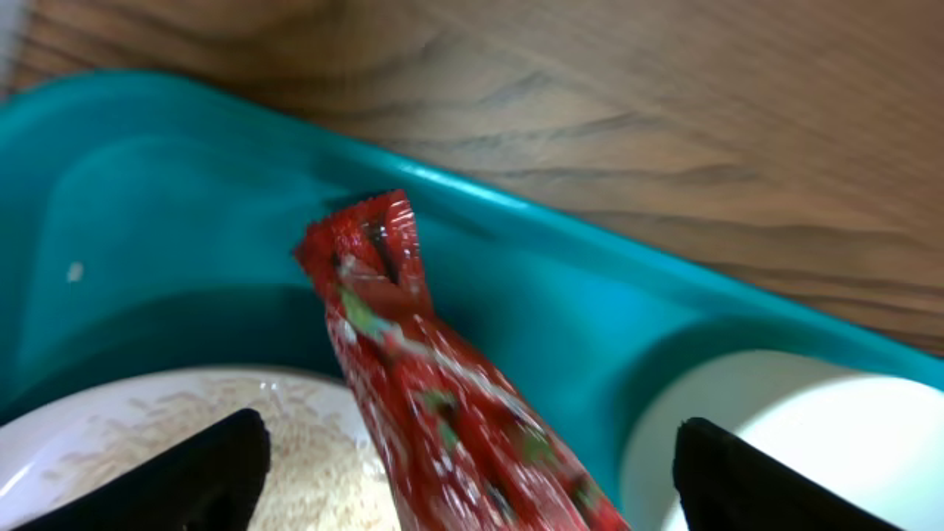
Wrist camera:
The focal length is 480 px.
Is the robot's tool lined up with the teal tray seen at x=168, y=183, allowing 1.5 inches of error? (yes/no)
No.
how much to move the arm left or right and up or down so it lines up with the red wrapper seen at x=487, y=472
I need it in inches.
0.2 to the right, then 1.0 down
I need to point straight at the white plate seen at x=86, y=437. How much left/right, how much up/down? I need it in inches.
4.3 to the left, then 1.3 down
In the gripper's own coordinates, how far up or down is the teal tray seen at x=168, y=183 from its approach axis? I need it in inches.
1.4 up
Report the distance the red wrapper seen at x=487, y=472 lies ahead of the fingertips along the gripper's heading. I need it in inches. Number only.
0.5
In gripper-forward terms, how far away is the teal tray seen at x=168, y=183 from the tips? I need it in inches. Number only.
2.3
